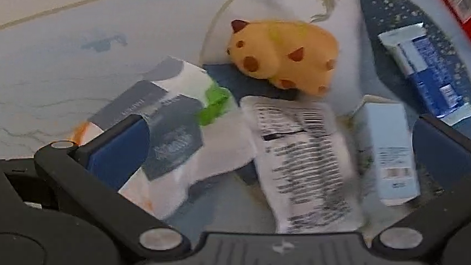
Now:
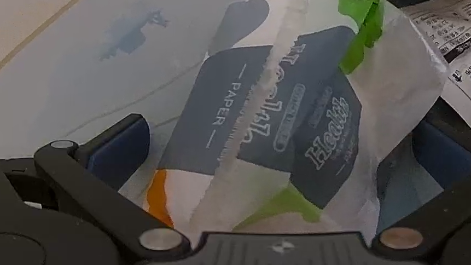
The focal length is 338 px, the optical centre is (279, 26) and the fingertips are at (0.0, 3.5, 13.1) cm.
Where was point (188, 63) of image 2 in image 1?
[127, 73]
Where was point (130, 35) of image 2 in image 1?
[102, 42]
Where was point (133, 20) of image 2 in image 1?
[107, 33]
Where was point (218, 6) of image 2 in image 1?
[160, 54]
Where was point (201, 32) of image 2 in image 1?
[143, 65]
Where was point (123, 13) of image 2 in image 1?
[106, 28]
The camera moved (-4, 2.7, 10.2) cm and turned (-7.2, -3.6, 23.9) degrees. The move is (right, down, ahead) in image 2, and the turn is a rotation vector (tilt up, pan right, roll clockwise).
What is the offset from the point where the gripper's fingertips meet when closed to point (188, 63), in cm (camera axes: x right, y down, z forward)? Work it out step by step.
In image 1: (127, 73)
Lens distortion: too large to triangulate
Estimated depth ≈ 13.8 cm
Right of the camera = (x - centre x) · depth / focal length = (188 - 279) · 13.8 / 338 = -3.7 cm
Down from the camera = (y - centre y) · depth / focal length = (63 - 26) · 13.8 / 338 = 1.5 cm
Offset = (right, down, depth) - fingertips = (-3.7, 1.5, 13.8) - (0.0, 3.5, 13.1) = (-3.7, -2.0, 0.7) cm
Is that point where the fingertips would close? maybe
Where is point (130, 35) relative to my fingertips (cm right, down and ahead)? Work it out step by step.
In image 1: (102, 42)
Lens distortion: too large to triangulate
Estimated depth ≈ 14.6 cm
Right of the camera ≈ -6.9 cm
Down from the camera ≈ 0.4 cm
Offset = (right, down, depth) - fingertips = (-6.9, 0.4, 14.6) - (0.0, 3.5, 13.1) = (-6.9, -3.1, 1.5) cm
Is that point where the fingertips would close? no
